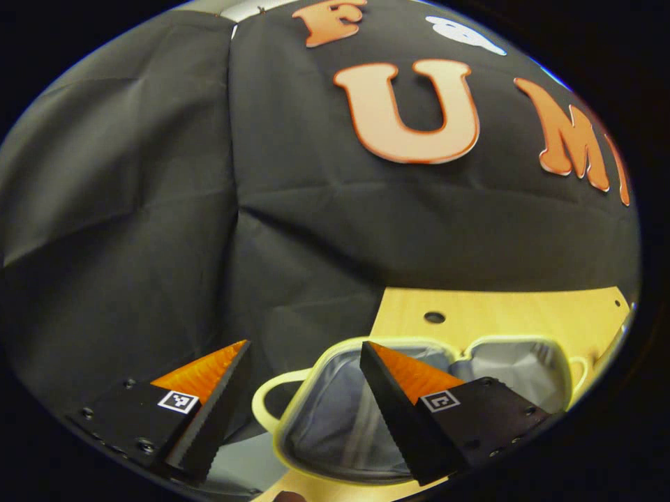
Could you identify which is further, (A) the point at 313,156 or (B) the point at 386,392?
(A) the point at 313,156

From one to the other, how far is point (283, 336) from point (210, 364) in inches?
23.23

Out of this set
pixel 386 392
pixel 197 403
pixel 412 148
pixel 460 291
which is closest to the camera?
pixel 197 403

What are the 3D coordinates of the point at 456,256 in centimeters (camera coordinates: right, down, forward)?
(32.0, 1.5, 52.3)

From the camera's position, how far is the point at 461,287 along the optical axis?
0.561 meters

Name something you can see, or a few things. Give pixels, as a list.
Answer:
- pale yellow suitcase [341,425]
- wooden table [509,314]

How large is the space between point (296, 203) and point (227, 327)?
42.9cm

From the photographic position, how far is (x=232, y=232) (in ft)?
1.796

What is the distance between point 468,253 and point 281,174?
0.520 metres

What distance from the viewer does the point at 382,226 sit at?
54.0 cm

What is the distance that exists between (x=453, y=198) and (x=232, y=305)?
636mm

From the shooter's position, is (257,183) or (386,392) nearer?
(386,392)

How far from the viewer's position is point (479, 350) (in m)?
0.301

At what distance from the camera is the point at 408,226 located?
1.704ft

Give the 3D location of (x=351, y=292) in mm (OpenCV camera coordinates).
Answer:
(51, 140, 654)

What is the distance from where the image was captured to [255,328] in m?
0.599

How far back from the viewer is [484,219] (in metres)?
0.435

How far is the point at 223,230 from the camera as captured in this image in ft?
1.724
